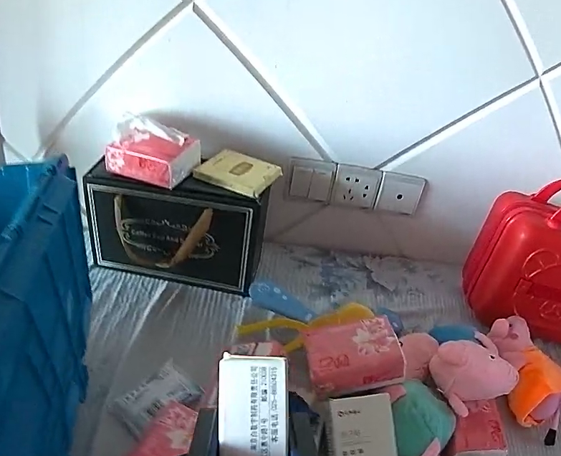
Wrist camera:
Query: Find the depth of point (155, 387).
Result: 52.7 cm
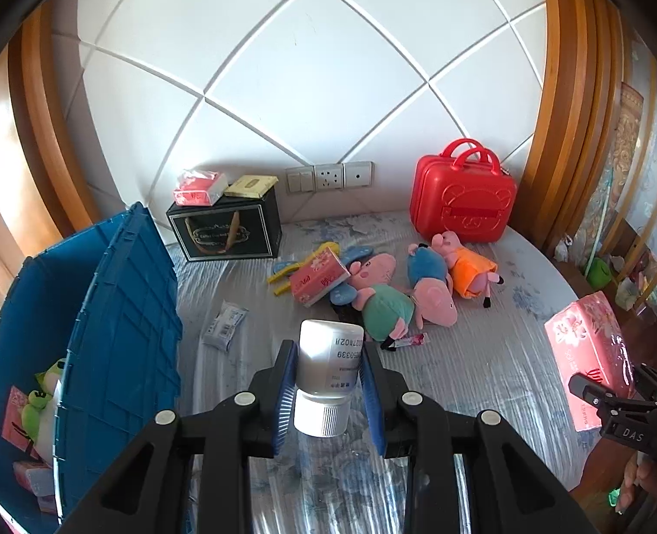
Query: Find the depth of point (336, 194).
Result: 79.6 cm
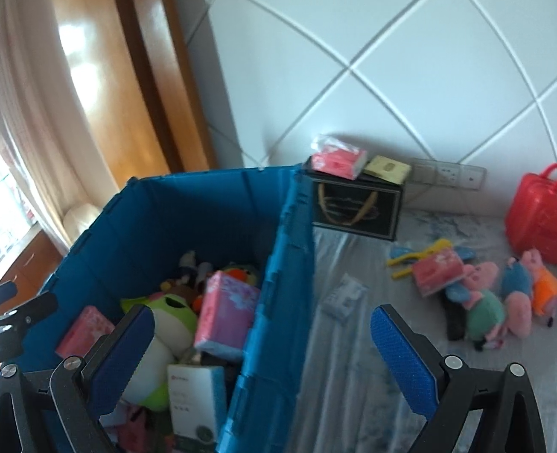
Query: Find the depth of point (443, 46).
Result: 45.2 cm
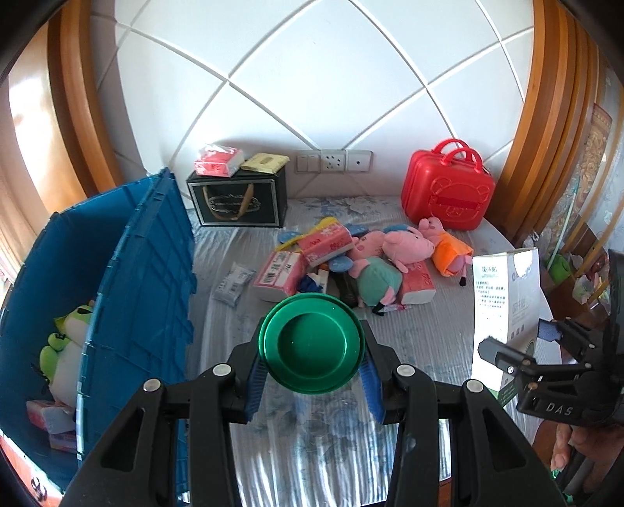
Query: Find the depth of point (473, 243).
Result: 69.5 cm
